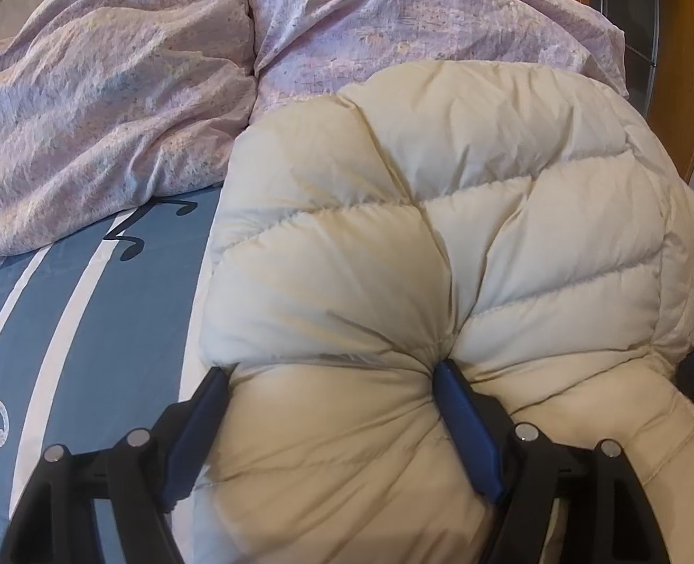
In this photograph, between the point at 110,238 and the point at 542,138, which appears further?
the point at 110,238

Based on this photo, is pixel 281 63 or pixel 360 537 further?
pixel 281 63

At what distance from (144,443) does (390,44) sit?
341 mm

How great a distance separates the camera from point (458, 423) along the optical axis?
0.090 meters

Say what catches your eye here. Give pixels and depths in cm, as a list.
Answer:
- cream quilted puffer jacket (440,208): 10.4 cm
- crumpled lilac duvet (97,103): 22.4 cm

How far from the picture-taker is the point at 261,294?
101mm

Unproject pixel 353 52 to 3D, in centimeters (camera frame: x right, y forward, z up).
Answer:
(0.8, 25.8, 22.2)

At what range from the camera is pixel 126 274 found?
0.220 metres

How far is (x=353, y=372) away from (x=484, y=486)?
5.4 centimetres

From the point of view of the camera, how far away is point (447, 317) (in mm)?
107

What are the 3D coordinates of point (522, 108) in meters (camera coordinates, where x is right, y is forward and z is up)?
(0.066, 0.097, 0.065)

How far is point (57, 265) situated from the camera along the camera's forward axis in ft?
0.782

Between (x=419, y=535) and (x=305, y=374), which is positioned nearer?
(x=419, y=535)

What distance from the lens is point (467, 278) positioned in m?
0.102

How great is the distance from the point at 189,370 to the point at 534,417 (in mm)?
165

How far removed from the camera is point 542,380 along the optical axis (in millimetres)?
92

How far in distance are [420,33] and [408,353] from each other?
0.982 feet

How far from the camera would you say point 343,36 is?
0.824 ft
